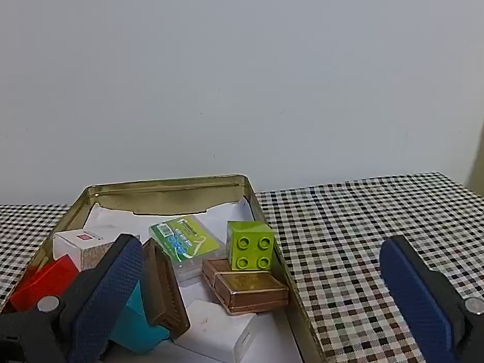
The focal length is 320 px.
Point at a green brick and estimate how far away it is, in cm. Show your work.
Location: (252, 241)
Opposite edges: (227, 245), (274, 245)
Apparent span = 274 - 227 = 47 px
Real span ~ 3.0 cm
Depth = focal length * real span / apparent span = 320 * 3.0 / 47 = 20.4 cm
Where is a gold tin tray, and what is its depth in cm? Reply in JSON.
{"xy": [197, 198], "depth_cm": 31.3}
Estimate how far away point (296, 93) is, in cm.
38.0
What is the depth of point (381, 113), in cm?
41.4
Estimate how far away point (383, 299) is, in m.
0.208
